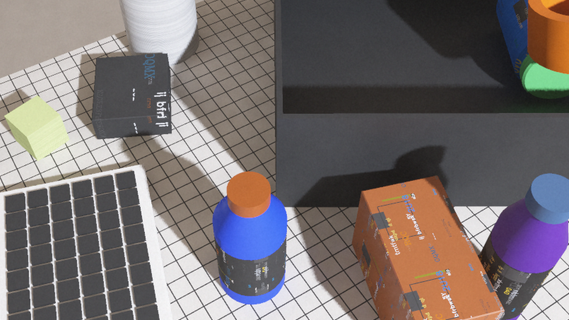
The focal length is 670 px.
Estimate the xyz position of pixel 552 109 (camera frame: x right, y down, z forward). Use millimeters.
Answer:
(265, -50, 664)

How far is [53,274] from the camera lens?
1.743 feet

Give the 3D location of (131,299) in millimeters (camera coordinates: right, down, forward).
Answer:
(-119, 109, 520)

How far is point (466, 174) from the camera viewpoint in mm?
557

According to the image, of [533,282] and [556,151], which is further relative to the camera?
[556,151]

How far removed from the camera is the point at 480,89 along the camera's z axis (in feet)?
2.229

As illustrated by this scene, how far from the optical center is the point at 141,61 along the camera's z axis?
660mm

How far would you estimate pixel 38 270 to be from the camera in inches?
20.90

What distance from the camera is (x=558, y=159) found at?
54.2 centimetres

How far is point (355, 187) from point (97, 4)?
1.762 m

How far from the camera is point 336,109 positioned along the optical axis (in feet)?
2.164

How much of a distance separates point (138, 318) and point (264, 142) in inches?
8.25

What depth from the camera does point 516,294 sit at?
0.480 m

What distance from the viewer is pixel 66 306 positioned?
51.3 centimetres

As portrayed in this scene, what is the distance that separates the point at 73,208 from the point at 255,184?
0.199 meters

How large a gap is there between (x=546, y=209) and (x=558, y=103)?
0.293 metres

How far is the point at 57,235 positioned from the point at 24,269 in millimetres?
37

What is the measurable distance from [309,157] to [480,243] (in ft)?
0.557

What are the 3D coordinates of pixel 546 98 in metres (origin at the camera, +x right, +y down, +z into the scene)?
(0.259, -0.061, 0.666)
